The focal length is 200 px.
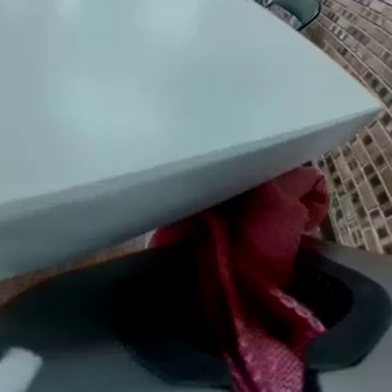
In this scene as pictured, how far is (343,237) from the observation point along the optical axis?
0.792 meters

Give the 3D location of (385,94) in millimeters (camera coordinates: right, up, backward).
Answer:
(765, 370, -535)

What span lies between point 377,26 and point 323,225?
3.418ft

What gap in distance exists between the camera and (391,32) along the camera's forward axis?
43.1cm

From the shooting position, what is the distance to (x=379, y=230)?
2.023 ft

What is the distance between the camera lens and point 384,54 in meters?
0.497

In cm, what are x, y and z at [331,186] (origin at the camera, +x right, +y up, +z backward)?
(65.4, 1.5, -87.7)

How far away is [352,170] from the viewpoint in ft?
2.460

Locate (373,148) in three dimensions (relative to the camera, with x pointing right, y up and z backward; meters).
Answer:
(0.718, 0.153, -0.629)

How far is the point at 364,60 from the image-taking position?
24.01 inches

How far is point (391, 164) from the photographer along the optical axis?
55.6cm

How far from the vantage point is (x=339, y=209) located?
823mm

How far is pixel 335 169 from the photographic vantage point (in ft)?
2.781
